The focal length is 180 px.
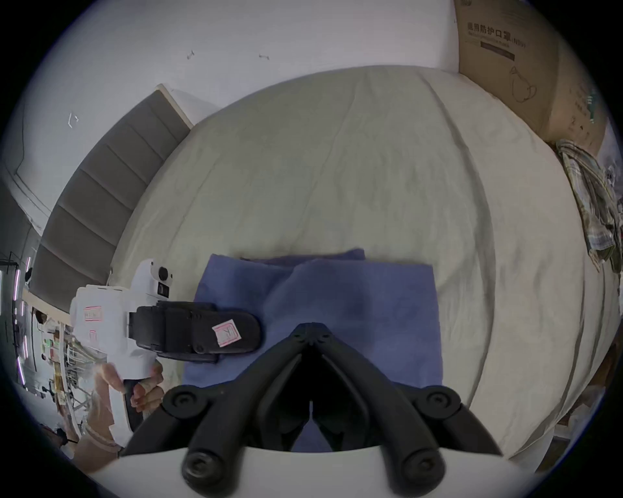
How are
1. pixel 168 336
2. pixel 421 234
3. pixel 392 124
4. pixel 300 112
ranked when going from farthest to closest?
pixel 300 112 → pixel 392 124 → pixel 421 234 → pixel 168 336

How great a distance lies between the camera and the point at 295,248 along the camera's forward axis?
202mm

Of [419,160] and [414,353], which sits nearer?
[414,353]

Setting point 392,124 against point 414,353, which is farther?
point 392,124

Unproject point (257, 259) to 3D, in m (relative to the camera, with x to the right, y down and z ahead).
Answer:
(-0.063, 0.012, 0.209)

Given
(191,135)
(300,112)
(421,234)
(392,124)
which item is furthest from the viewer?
(191,135)

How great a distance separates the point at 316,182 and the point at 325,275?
138 millimetres

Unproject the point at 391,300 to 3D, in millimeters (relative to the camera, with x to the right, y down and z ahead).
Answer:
(68, 43, 143)

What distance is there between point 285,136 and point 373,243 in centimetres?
28.8

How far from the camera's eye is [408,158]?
0.214 metres

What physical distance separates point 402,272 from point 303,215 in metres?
0.129

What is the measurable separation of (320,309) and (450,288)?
12.4 cm

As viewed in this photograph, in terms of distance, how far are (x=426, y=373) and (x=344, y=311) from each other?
92 mm

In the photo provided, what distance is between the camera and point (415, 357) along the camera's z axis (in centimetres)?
11.8

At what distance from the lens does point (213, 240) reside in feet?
0.818

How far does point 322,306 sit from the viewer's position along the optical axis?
15.1cm

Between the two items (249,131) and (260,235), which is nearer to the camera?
(260,235)

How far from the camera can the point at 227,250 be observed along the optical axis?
232 mm

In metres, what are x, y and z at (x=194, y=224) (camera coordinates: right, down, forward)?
(-0.209, -0.045, 0.285)

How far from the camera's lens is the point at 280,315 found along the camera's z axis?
155mm

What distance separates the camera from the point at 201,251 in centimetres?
24.8

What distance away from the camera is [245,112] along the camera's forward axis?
50.8cm

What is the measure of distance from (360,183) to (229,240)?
0.621 feet
